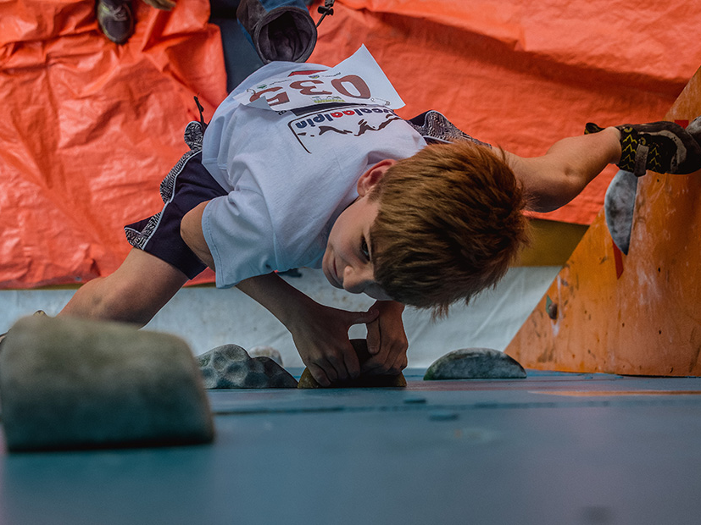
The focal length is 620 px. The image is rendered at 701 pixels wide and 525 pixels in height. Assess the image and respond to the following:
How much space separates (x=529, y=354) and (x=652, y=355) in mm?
743

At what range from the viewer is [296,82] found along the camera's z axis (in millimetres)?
1126

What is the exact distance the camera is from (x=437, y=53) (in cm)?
190

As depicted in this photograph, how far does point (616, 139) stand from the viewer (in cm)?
107

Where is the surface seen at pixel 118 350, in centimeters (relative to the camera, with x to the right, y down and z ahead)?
(-12, 4, 31)

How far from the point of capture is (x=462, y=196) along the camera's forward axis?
29.1 inches

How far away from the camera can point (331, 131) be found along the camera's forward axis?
94cm

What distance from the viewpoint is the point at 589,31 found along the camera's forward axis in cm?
176

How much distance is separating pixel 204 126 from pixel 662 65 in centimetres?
128

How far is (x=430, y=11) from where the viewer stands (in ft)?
6.05

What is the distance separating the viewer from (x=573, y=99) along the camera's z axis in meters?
1.87

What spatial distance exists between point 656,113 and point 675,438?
1715 mm

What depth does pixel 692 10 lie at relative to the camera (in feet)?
5.62

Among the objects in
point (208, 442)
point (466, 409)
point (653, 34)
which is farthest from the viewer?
point (653, 34)

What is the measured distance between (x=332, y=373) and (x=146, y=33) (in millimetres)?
1395

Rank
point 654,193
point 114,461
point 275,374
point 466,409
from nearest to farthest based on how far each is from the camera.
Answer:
point 114,461 → point 466,409 → point 275,374 → point 654,193

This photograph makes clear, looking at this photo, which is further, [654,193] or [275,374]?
[654,193]

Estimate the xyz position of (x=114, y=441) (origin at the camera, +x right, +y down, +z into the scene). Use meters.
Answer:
(-0.12, 0.09, 0.31)

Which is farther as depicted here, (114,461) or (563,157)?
(563,157)

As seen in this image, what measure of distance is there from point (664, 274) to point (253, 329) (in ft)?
4.38

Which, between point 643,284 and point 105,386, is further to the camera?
point 643,284

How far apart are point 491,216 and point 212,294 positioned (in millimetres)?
1526

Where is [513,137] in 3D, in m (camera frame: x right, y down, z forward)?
(0.50, -0.39, 1.91)
